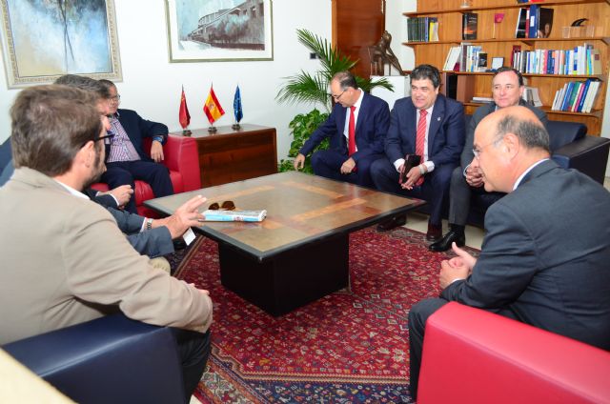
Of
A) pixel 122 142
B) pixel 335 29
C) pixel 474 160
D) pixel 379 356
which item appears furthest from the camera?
pixel 335 29

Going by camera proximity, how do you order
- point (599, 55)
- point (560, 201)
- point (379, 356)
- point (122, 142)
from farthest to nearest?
point (599, 55) > point (122, 142) > point (379, 356) > point (560, 201)

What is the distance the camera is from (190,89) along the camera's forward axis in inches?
183

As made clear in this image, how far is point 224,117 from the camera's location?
4.95 m

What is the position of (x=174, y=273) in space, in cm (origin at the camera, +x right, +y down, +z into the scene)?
(-80, 44, 303)

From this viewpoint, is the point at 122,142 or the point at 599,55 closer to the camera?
the point at 122,142

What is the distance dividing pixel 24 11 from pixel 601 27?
16.5 ft

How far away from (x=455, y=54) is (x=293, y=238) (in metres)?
4.32

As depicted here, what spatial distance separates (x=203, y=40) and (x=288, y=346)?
11.0 ft

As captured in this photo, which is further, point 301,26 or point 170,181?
point 301,26

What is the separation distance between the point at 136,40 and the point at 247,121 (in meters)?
1.36

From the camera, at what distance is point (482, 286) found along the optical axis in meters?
1.38

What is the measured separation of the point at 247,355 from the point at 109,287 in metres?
1.12

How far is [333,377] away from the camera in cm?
201

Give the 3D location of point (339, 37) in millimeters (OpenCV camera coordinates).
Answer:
(397, -1875, 5633)

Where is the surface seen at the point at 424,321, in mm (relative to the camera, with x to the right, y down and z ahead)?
(379, 379, 1565)

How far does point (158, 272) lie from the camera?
1270 millimetres

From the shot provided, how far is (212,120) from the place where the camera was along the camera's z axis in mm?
4547

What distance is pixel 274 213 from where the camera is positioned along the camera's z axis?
2.50 m

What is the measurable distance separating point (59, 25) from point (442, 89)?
398 cm

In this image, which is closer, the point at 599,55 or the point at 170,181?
the point at 170,181

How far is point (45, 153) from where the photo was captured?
122 centimetres

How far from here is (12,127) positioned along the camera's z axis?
125 cm
